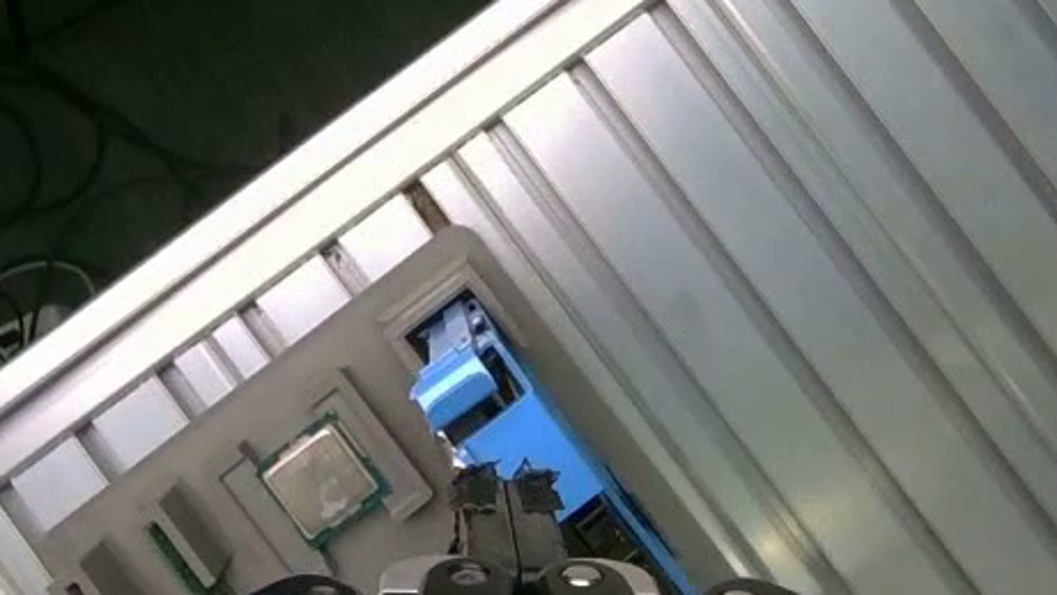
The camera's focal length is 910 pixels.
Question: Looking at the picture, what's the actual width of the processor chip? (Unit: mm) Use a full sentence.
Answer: The real-world width of the processor chip is close to 34mm.

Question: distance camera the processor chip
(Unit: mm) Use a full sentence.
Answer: The processor chip lies at roughly 327mm from the camera.

